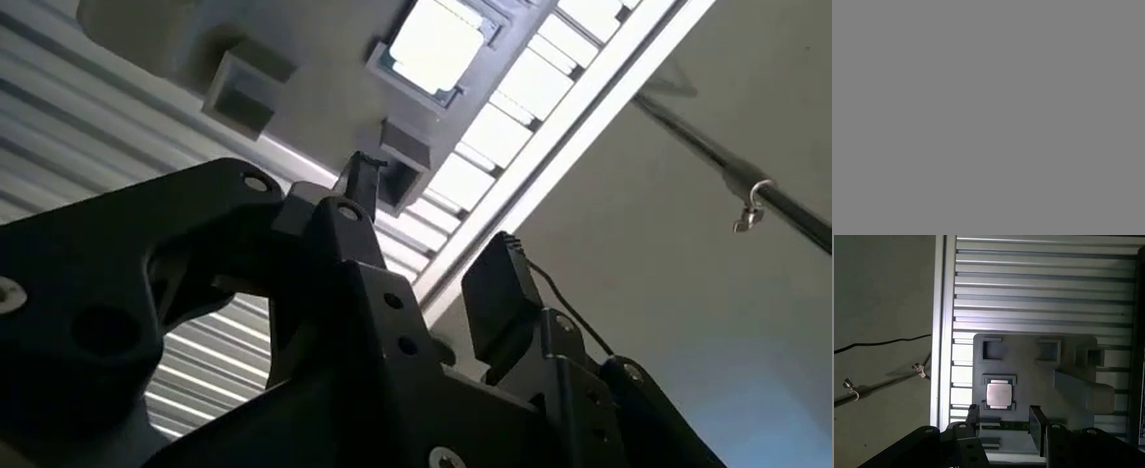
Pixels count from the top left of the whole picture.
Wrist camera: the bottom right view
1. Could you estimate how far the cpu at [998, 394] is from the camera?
32.5 centimetres.
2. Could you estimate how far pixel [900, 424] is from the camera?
118.2 centimetres.
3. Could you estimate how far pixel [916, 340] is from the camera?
116.2 centimetres.
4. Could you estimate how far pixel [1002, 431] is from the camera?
34.1 centimetres.
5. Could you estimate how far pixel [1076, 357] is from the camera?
33.2 centimetres.
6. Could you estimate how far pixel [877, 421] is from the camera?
118.6 centimetres.
